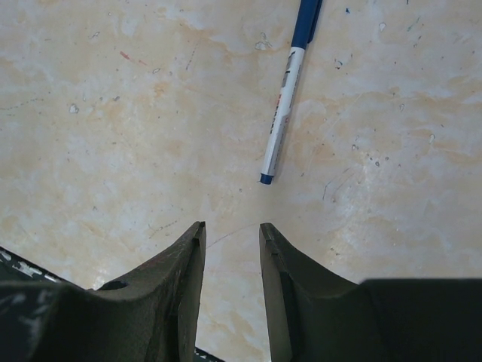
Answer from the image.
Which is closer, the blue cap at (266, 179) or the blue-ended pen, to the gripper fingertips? the blue cap
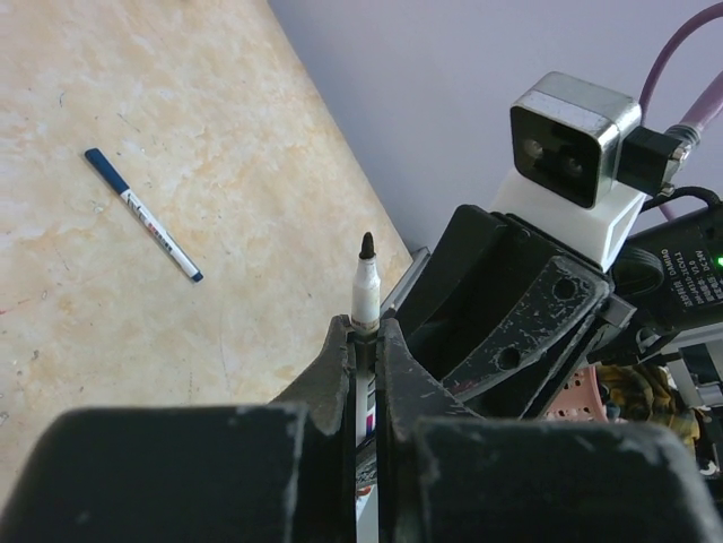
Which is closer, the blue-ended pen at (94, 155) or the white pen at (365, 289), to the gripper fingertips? the white pen
